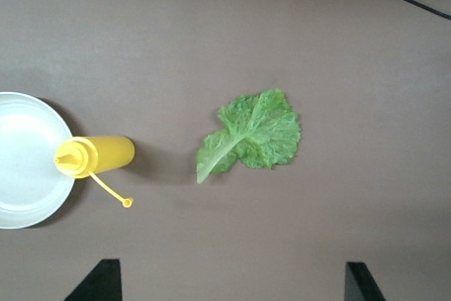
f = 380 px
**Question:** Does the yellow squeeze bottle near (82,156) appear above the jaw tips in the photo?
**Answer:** yes

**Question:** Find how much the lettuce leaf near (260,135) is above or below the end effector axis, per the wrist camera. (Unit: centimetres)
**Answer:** up by 0.9 centimeters

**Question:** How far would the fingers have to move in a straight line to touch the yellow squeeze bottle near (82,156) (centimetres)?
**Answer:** 32.0 centimeters

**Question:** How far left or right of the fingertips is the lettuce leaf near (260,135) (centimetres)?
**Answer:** right by 1.3 centimeters

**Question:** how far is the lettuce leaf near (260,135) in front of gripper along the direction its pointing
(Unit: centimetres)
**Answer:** 39.5 centimeters

